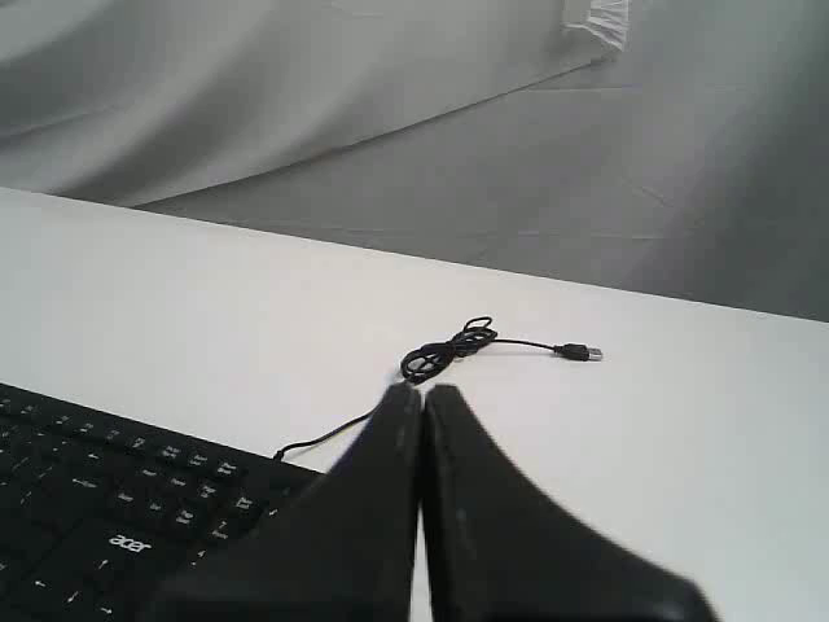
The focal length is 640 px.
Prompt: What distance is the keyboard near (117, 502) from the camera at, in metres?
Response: approximately 0.349 m

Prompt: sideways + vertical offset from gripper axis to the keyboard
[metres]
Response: left: 0.160 m, then down: 0.158 m

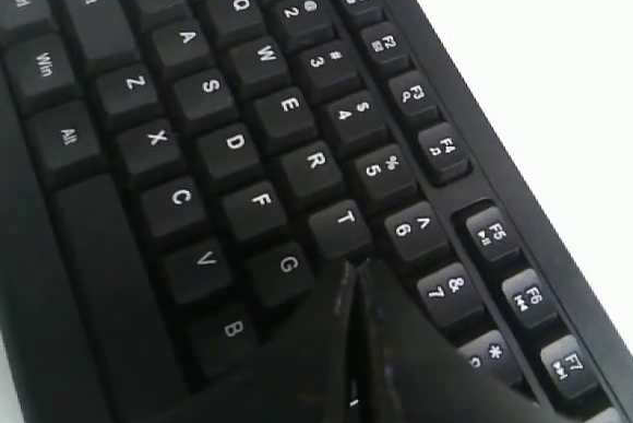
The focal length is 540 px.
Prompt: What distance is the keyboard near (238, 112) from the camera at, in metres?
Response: approximately 0.158 m

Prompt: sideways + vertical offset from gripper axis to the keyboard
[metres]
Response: left: 0.033 m, then up: 0.036 m

